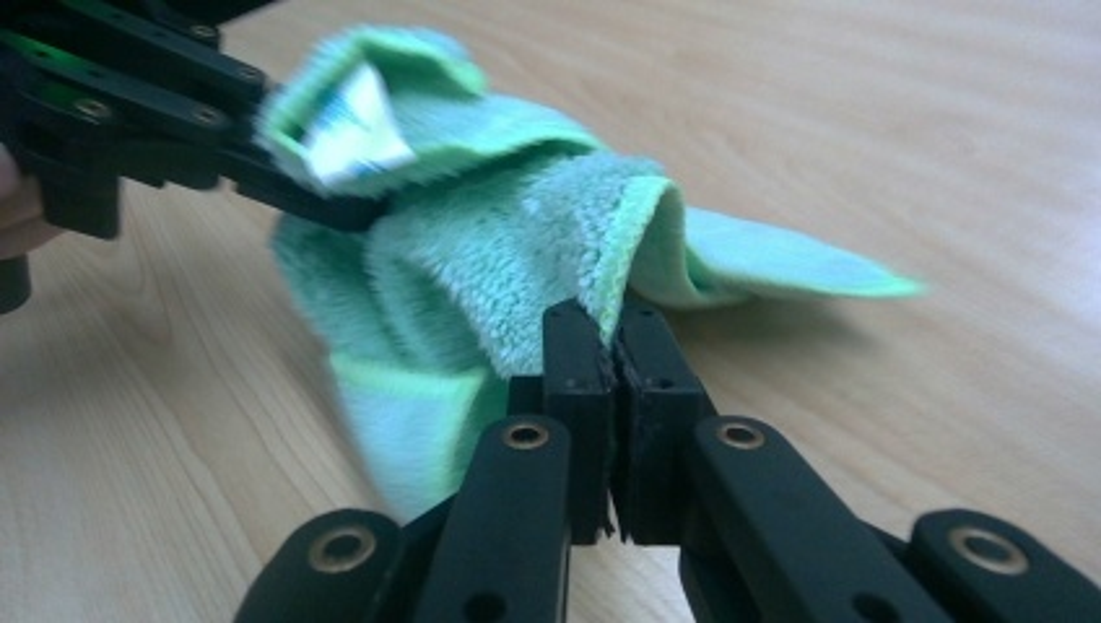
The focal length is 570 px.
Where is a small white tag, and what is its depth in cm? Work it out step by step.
Pixel: (354, 141)
Edge pixels: (304, 150), (389, 112)
Apparent size = sqrt((389 - 304)^2 + (150 - 112)^2) = 93 px
Actual size ≈ 2.2 cm
Depth = focal length * actual size / apparent size = 570 * 2.2 / 93 = 13.5 cm
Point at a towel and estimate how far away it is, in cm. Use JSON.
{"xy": [533, 219], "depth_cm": 12.6}
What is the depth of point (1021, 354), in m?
0.172
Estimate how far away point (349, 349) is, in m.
0.169
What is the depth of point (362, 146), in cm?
12.9
